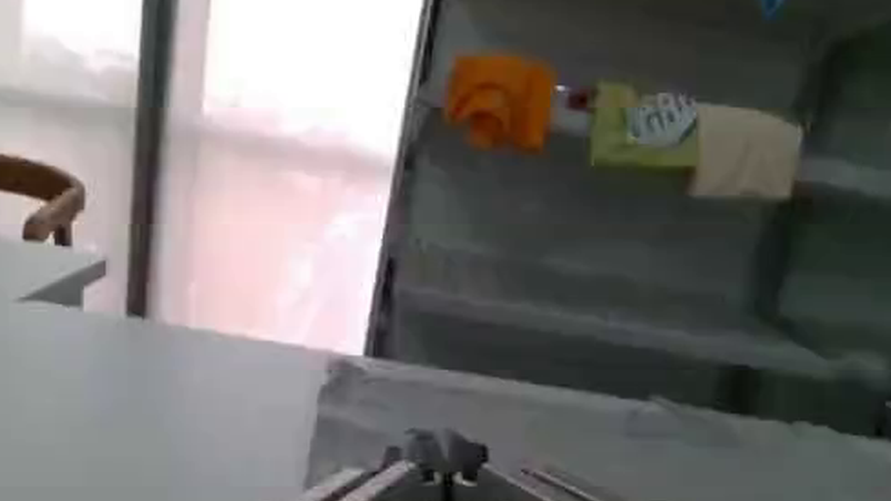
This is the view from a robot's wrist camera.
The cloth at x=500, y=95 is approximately 18.3 cm in width.
